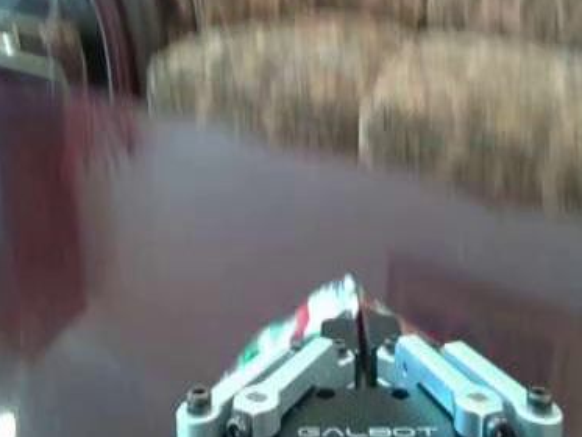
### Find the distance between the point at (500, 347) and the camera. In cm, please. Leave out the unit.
40.4

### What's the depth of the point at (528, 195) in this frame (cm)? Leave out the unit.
87.9

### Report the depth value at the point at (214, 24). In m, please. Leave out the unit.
1.276

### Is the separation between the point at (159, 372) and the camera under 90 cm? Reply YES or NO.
YES

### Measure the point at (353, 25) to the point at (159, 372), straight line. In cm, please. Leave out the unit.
119.0

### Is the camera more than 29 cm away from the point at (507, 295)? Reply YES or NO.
YES

